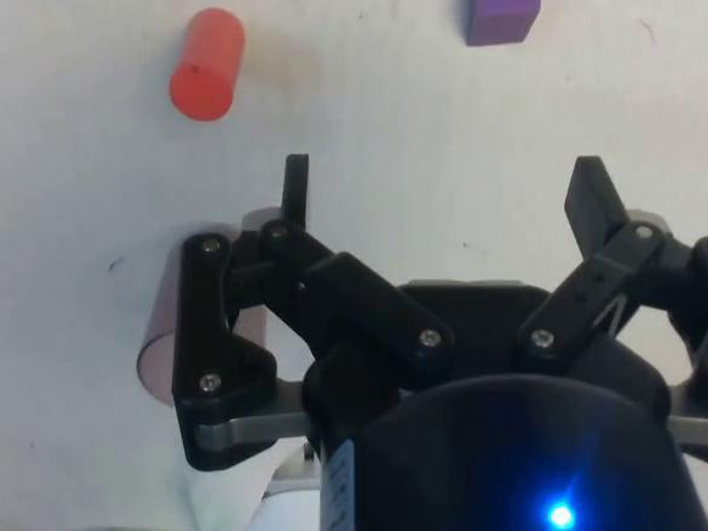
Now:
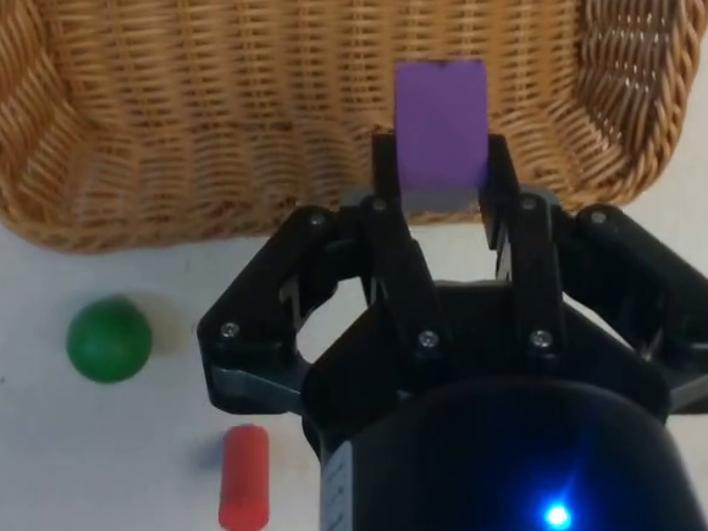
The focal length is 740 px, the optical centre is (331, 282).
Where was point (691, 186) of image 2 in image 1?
out of view
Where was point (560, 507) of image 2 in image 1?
moved
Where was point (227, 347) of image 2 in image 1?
moved
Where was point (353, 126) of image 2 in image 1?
out of view
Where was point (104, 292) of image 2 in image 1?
out of view
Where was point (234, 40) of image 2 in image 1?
out of view
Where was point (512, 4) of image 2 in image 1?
out of view
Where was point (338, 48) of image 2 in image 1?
out of view
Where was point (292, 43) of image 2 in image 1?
out of view
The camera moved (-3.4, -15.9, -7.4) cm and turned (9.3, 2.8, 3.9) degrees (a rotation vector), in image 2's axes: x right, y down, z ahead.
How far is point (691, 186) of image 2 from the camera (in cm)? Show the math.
Match in image 1: out of view, so can't triangulate
Depth ~ 40.7 cm
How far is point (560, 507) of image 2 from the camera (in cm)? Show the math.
Match in image 1: it moved, so can't triangulate
Depth ~ 10.4 cm
